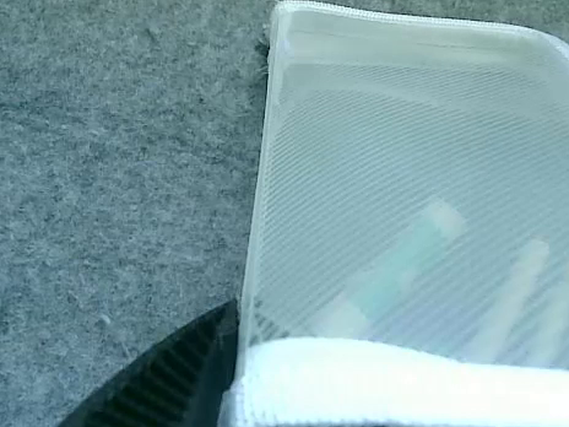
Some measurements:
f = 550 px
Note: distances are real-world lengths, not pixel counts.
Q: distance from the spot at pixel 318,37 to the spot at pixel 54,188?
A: about 139 mm
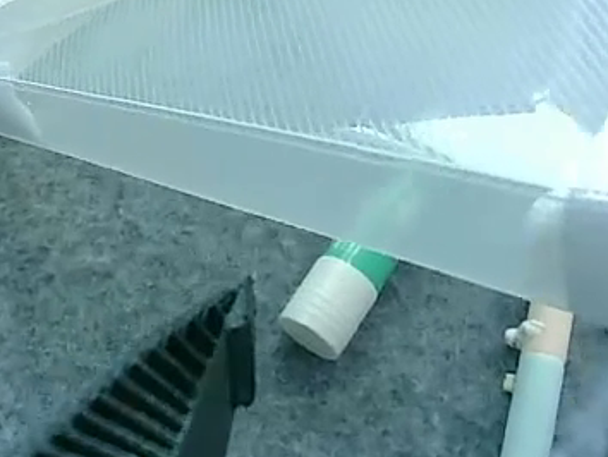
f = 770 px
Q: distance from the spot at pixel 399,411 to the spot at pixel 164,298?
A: about 74 mm
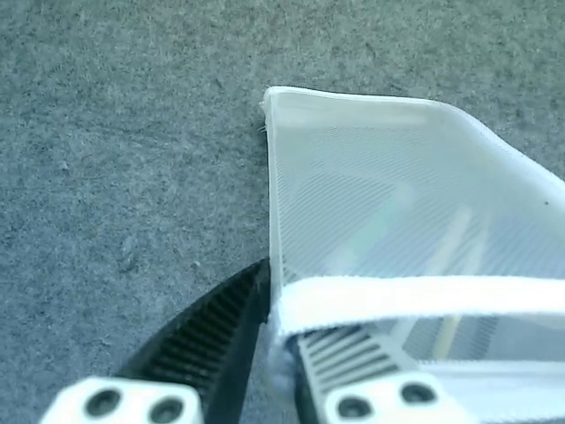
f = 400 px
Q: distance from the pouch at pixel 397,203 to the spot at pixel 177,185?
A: about 155 mm
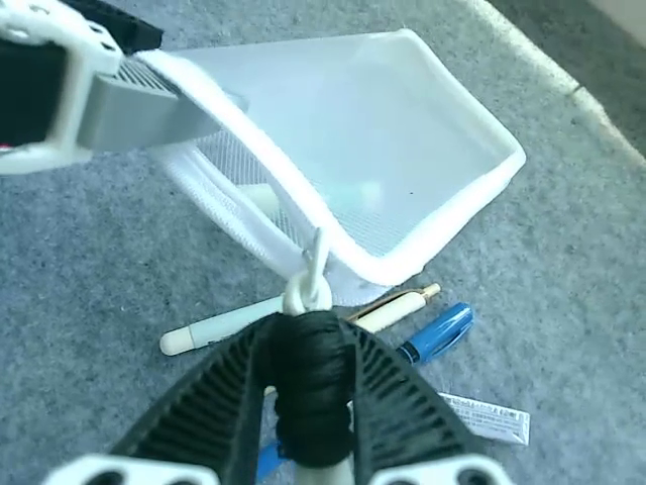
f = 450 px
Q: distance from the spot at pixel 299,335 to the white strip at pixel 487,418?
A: about 144 mm
